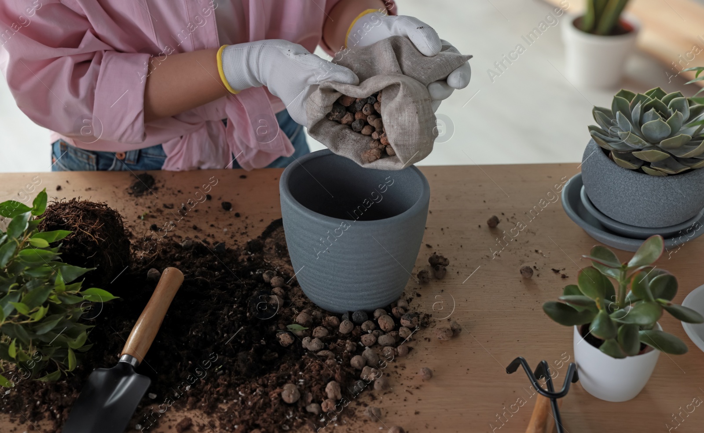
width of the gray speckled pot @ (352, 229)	15 cm.
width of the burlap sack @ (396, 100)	16 cm.
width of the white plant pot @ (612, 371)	8 cm.
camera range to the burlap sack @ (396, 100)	75 cm.
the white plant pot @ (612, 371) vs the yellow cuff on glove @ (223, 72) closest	The white plant pot.
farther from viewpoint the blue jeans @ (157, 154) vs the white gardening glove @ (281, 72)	The blue jeans.
